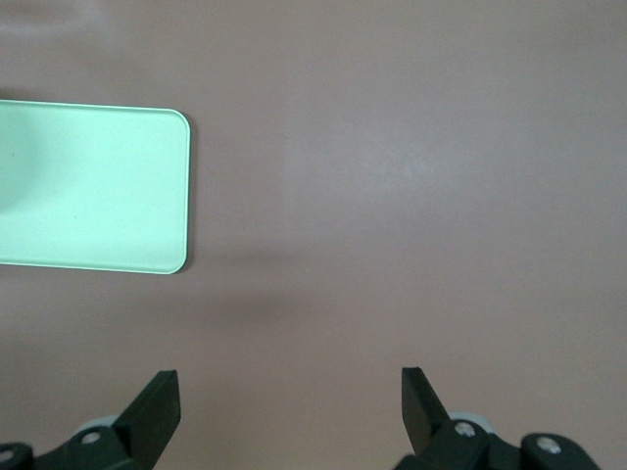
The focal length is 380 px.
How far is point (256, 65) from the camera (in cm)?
59.5
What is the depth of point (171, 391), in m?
0.142
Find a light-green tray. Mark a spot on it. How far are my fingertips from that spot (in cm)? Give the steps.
Where the fingertips would meet: at (290, 374), depth: about 16.4 cm
Light-green tray: at (94, 176), depth: about 61.5 cm
Forward = object depth - fingertip depth = 61.5 - 16.4 = 45.1 cm
Right of the fingertips: about -35.1 cm
Down from the fingertips: about -15.8 cm
Distance = sqrt(forward^2 + right^2 + down^2) = sqrt(45.1^2 + (-35.1)^2 + (-15.8)^2) = 59.3 cm
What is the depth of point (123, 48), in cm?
59.8
